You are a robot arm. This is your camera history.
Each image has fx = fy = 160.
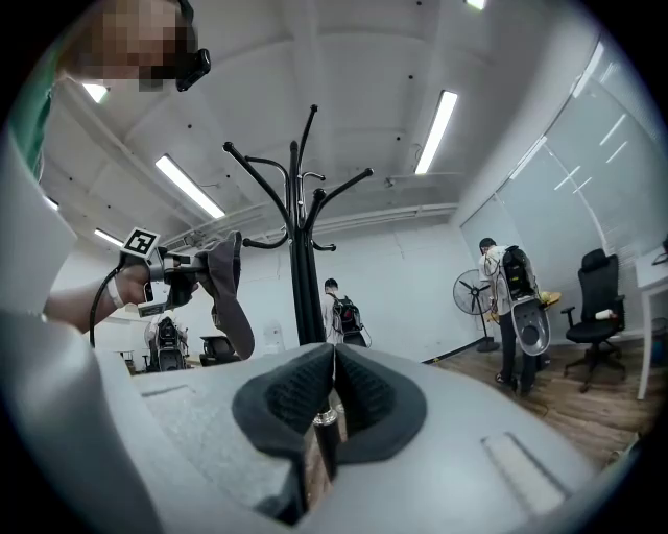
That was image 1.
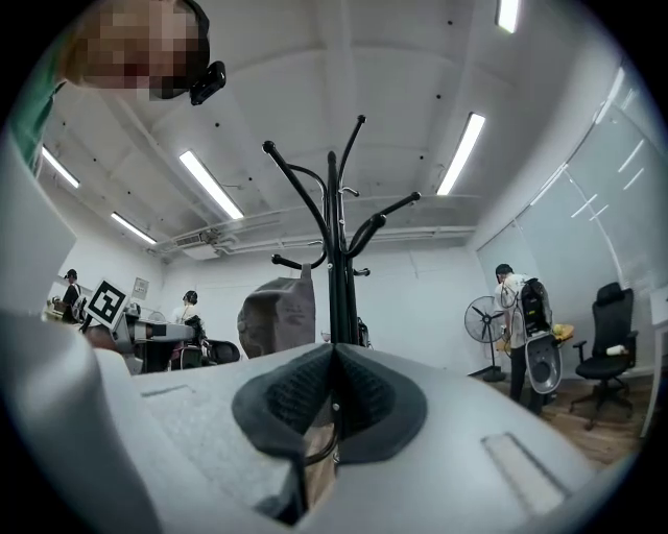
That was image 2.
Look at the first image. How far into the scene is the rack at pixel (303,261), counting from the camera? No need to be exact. 32 cm
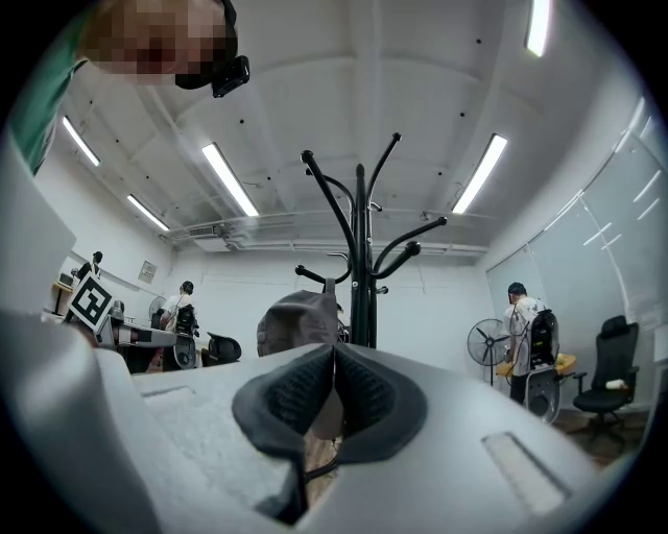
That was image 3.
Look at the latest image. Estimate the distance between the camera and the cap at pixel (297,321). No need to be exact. 24 cm
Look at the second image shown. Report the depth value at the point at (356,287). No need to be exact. 292 cm
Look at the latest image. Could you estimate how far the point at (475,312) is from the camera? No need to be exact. 238 cm
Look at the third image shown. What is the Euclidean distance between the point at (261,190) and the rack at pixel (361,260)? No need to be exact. 333 cm
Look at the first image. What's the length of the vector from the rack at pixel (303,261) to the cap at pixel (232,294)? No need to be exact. 18 cm
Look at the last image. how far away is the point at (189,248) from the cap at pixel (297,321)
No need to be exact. 593 cm
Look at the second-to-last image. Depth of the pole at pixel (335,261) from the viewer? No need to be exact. 30 cm
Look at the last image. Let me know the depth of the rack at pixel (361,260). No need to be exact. 31 cm
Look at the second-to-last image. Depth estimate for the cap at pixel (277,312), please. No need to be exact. 23 cm
